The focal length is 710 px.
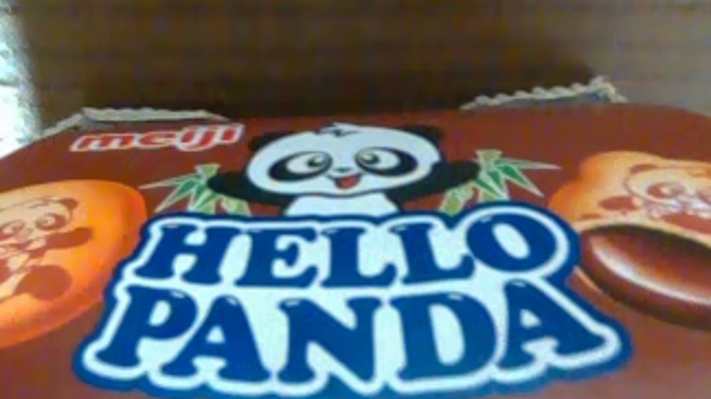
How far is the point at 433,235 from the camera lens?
0.058 m

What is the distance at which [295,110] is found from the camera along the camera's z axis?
0.251ft

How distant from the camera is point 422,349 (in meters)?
0.049

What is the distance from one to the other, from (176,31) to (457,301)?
39mm

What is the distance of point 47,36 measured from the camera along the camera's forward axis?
0.070 metres

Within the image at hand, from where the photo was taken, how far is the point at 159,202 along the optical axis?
2.50 inches

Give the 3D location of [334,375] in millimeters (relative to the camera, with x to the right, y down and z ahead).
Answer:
(-1, 11, 48)

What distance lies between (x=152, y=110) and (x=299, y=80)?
0.053 ft

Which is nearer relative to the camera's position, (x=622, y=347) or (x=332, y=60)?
(x=622, y=347)

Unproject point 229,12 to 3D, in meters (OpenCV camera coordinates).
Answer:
(-0.013, -0.019, 0.070)

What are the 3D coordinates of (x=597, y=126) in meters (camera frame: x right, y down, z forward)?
(0.024, -0.008, 0.072)

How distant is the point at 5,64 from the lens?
72 millimetres

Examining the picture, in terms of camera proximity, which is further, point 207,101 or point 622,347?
point 207,101

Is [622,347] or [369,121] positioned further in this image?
[369,121]

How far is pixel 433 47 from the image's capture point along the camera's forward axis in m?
0.073

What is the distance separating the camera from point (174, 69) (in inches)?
2.87

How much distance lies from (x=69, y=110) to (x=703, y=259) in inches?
2.44

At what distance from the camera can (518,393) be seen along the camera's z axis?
0.047 meters

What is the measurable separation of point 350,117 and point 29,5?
0.034m
